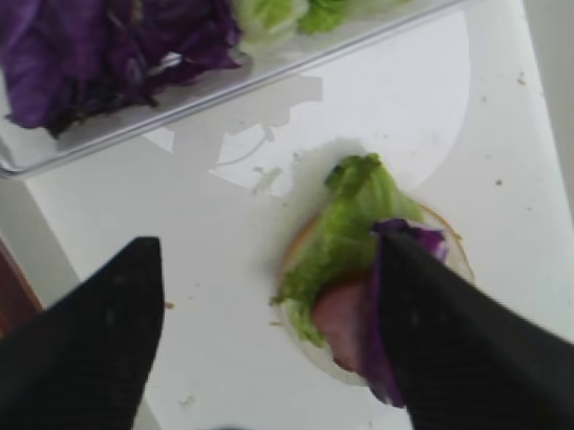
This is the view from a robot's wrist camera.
Query: What left/right and up/down correction puts the purple cabbage @ [378, 369] dead ahead of the jaws?
A: right: 4.7 cm and down: 9.9 cm
B: right: 4.7 cm and up: 9.9 cm
C: left: 4.7 cm and down: 9.9 cm
D: left: 4.7 cm and up: 9.9 cm
Result: A
Query: Would the gripper have to move left or right to meet the lettuce @ [366, 198]?
A: right
B: left
Result: A
Query: How far does the TCP still need to travel forward to reach the level of the lettuce @ [366, 198]?
A: 5.5 cm
B: 8.9 cm
C: 14.4 cm
Result: B
Query: Need depth of the purple cabbage @ [378, 369] from the camera.
A: 40.4 cm
B: 22.4 cm
C: 12.4 cm
Result: B
